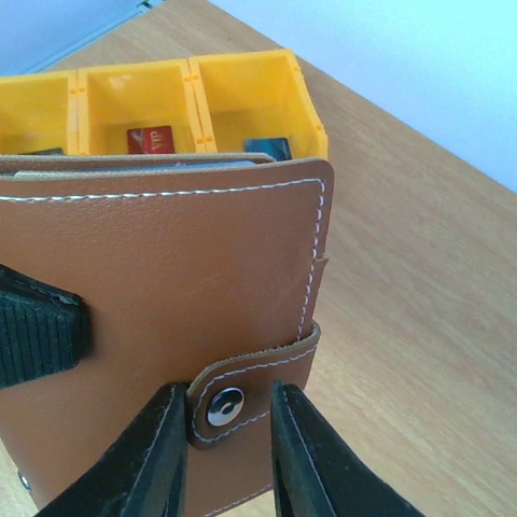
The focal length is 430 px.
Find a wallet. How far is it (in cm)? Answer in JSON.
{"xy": [154, 259], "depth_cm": 7.7}
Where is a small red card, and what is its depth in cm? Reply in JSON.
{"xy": [150, 139], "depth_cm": 50.6}
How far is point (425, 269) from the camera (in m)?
0.44
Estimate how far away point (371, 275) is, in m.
0.44
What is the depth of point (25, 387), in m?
0.09
